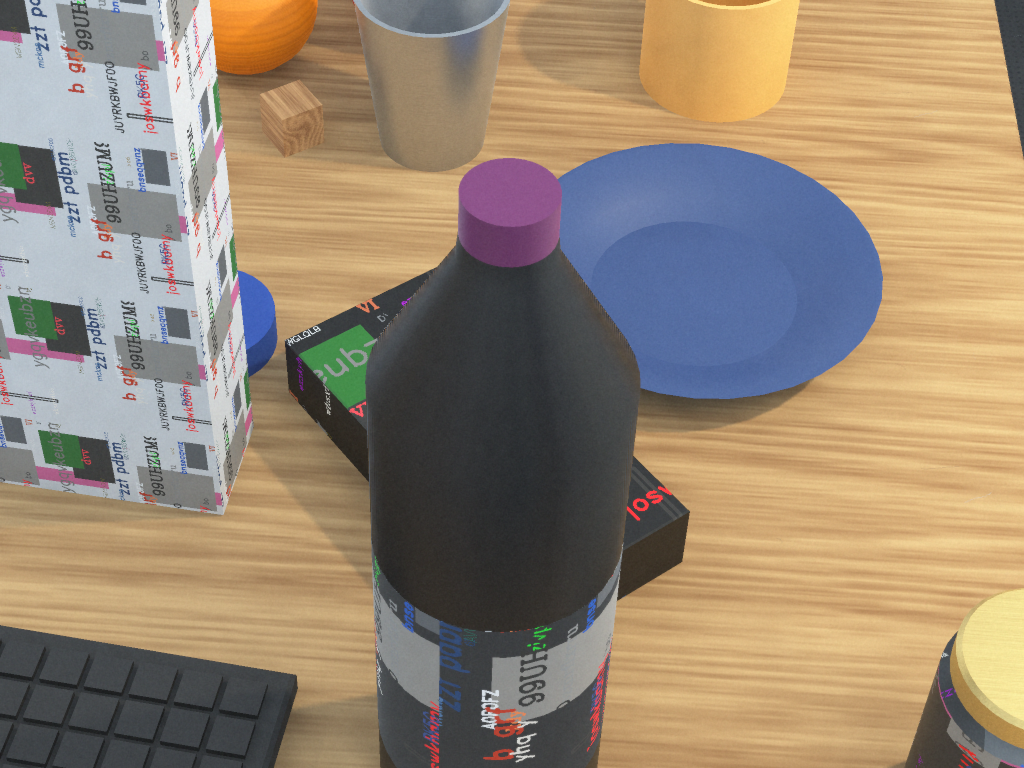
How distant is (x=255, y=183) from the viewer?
40.36 inches

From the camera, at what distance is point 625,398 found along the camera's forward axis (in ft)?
1.977

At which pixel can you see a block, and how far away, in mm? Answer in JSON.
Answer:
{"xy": [292, 118], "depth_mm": 1024}

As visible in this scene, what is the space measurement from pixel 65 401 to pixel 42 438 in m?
0.031

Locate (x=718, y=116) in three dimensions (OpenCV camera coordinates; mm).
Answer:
(114, -148, 1068)

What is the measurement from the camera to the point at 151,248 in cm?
75.3

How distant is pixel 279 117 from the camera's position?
1.023 meters

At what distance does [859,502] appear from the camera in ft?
2.911

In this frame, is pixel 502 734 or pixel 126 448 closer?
pixel 502 734

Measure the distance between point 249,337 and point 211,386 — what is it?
0.356ft

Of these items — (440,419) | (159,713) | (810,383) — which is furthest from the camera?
(810,383)

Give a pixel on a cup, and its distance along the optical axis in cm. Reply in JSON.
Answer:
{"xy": [432, 76], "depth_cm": 97.8}

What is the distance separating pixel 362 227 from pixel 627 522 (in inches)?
10.21

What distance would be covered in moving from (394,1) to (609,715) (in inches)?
16.41

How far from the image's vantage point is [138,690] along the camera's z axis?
786 mm

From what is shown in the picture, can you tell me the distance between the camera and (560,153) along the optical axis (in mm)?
1049

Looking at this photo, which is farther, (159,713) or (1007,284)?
(1007,284)

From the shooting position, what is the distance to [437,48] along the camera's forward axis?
3.156 feet

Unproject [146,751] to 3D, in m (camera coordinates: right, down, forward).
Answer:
(-0.145, 0.146, 0.767)
